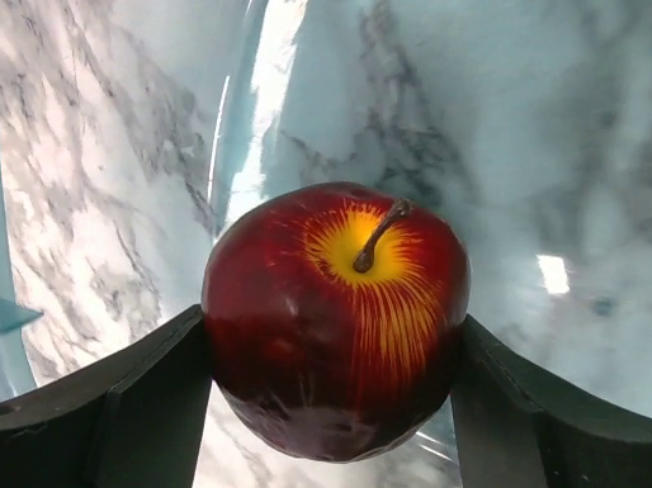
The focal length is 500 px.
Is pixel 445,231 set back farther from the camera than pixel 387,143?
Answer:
no
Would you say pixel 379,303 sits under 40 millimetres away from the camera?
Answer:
no
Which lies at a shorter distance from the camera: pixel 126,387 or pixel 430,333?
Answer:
Pixel 126,387 sits closer.
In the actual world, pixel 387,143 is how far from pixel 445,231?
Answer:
Around 53 millimetres, point to point.
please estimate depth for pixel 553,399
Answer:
Depth: 79 millimetres.
